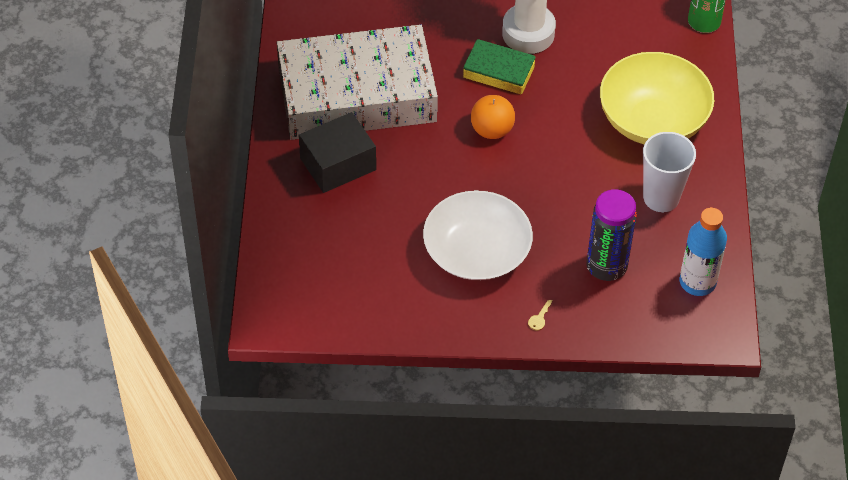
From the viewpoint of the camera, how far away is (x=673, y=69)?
120.63 inches

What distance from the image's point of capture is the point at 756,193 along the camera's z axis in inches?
148.10

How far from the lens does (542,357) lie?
2.795 metres

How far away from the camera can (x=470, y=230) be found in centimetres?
291.8

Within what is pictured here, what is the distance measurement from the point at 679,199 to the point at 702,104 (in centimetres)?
18.0

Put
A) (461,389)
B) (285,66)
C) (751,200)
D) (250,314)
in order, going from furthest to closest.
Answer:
(751,200) > (461,389) > (285,66) > (250,314)

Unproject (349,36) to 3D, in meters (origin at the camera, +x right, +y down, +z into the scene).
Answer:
(-0.115, -0.313, 3.059)

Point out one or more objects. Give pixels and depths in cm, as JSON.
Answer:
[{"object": "bottle", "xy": [704, 254], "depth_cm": 277.7}, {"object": "key", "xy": [539, 318], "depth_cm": 282.9}]

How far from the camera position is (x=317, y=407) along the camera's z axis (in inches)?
101.51

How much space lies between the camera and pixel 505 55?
3087 mm

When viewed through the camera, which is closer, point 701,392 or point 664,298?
point 664,298

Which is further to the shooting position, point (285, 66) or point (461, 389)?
point (461, 389)

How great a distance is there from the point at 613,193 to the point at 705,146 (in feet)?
0.990

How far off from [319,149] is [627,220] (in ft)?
1.582

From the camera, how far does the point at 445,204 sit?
9.550 ft

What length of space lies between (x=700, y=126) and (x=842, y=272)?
0.658 metres

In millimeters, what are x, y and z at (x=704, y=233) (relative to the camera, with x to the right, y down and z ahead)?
(389, -9, 2759)

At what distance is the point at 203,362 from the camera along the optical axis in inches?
110.46
